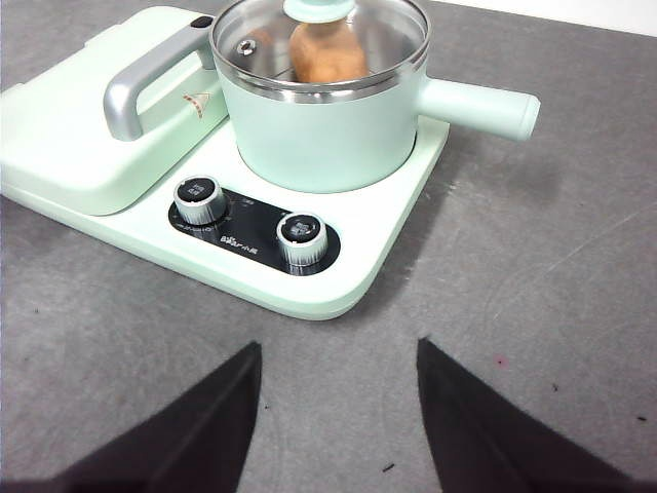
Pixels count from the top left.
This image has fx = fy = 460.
- I want to point straight at the lid located at (252, 30). In my camera view, up or down?
- Up
- Should the TCP slide left or right to align with the lid located at (252, 30)?
- Left
- If we only count the gripper's forward direction, how far is the lid located at (252, 30) from the fingertips? Spell it out.
- Two hundred ninety-two millimetres
